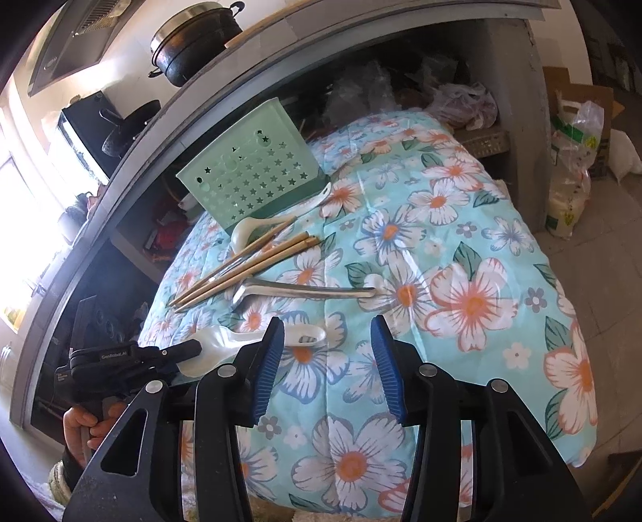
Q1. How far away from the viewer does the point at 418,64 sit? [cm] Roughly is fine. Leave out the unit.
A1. 51

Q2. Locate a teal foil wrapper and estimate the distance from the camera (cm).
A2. not in frame

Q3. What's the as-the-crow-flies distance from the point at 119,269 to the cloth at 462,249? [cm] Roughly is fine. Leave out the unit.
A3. 155

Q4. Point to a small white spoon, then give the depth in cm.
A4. 249,231, 30 centimeters

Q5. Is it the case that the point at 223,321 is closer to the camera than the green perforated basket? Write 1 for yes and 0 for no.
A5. 1

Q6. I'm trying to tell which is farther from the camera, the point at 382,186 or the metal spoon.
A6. point at 382,186

